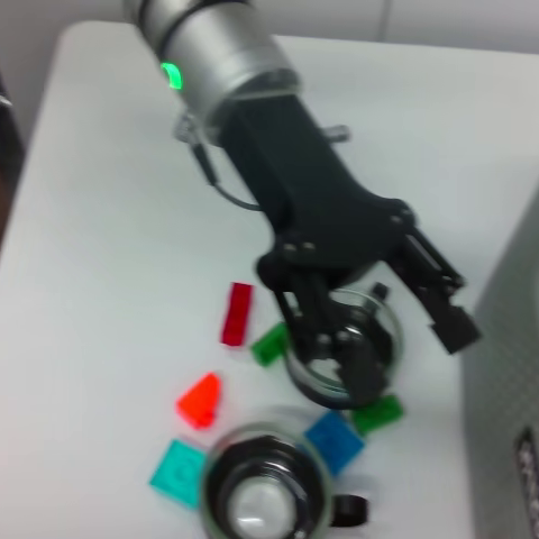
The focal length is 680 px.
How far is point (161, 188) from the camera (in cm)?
55.6
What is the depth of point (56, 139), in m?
0.58
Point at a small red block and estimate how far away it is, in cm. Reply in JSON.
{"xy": [240, 298], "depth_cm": 48.7}
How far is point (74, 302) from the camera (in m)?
0.49
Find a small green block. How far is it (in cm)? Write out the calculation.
Position in the image: (370, 418)
Edge pixels: (355, 424), (400, 404)
Size in pixels = √((400 − 355)² + (424 − 404)²) = 49 px
Real size ≈ 3.3 cm
Distance from the camera = focal length × real size / size in pixels = 680 × 3.3 / 49 = 45.8 cm
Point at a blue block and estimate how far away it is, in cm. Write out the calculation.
Position in the image: (335, 440)
Edge pixels: (317, 423), (350, 461)
Size in pixels = √((350 − 317)² + (461 − 423)²) = 50 px
Real size ≈ 3.1 cm
Distance from the camera = focal length × real size / size in pixels = 680 × 3.1 / 50 = 42.2 cm
